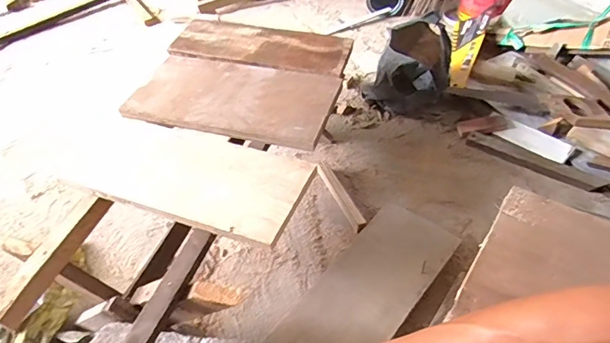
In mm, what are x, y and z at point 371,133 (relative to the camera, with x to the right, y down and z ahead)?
(147, -85, 992)

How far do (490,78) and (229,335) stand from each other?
833 millimetres

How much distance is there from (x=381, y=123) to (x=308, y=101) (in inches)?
13.18

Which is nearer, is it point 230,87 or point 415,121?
point 230,87

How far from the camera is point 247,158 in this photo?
0.652 metres

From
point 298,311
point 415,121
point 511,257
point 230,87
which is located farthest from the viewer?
point 415,121

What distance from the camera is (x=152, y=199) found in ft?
1.989

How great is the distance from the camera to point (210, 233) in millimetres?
579

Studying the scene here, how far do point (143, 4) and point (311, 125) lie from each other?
3.733 ft

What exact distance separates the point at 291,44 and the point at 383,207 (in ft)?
1.163

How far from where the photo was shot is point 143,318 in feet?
1.648

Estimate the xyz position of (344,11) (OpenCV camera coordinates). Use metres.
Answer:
(0.121, -0.489, 1.367)

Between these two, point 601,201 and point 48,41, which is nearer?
point 601,201

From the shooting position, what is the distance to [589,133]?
2.947 feet

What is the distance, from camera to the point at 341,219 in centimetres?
81.8

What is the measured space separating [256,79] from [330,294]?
0.384 m

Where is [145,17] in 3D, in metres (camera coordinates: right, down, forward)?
(-0.517, -0.499, 1.453)

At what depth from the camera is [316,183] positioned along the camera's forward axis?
0.885m

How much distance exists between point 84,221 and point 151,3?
1.135 meters

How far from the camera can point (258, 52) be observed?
850 mm

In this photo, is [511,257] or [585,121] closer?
[511,257]

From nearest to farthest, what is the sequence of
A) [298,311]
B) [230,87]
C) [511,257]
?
[511,257], [298,311], [230,87]

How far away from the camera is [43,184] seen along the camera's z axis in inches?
35.93
